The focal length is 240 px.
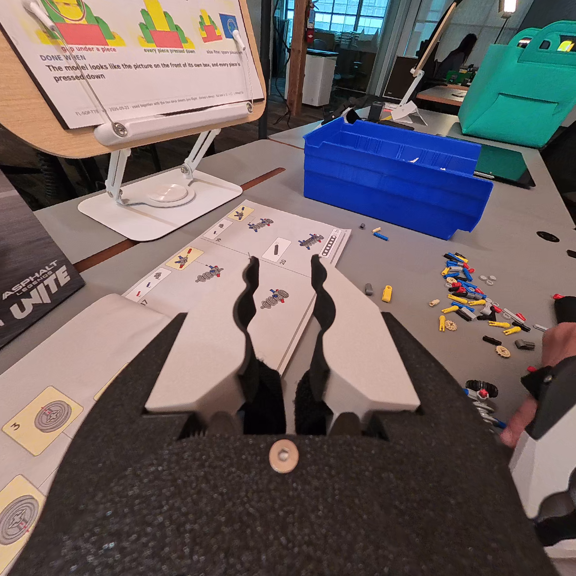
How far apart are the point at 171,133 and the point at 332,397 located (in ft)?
1.11

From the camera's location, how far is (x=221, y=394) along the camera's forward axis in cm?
6.6

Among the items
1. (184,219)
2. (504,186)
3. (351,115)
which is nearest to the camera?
(184,219)

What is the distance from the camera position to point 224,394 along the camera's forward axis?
6.6cm

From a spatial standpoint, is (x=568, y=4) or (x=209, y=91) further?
(x=568, y=4)

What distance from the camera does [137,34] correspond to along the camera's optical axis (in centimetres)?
24.4

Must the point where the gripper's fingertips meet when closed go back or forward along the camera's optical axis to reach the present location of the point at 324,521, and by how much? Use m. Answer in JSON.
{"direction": "back", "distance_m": 0.111}

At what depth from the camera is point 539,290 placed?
33.1 centimetres

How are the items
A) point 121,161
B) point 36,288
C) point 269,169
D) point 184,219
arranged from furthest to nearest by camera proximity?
point 269,169 → point 184,219 → point 121,161 → point 36,288

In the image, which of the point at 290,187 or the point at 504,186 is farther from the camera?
the point at 504,186

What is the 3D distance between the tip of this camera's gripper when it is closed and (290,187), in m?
0.39

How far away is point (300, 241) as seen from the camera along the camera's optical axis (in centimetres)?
35.7

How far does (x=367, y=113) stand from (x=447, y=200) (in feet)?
3.38

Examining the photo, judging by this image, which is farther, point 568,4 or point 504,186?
point 568,4

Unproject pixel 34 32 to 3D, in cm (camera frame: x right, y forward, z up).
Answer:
(-20.1, 19.1, 20.2)

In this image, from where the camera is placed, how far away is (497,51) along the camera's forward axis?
34.41 inches

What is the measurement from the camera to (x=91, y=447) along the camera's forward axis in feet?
0.18

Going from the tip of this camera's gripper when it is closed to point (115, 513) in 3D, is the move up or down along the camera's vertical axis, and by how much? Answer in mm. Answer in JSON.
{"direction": "down", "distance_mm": 54}

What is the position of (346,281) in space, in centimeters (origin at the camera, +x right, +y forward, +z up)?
(2.7, 11.3, 0.3)

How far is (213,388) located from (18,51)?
1.004ft

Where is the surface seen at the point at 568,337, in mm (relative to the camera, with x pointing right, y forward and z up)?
(218, 188, -39)

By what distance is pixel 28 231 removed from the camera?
206mm

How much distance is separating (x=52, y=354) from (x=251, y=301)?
20.8 cm

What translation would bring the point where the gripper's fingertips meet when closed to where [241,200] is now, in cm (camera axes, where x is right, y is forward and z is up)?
(-8.4, 28.2, 14.2)

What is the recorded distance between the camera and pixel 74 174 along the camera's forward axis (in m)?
1.78

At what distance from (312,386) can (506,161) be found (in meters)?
0.97

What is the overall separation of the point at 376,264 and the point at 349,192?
0.15 meters
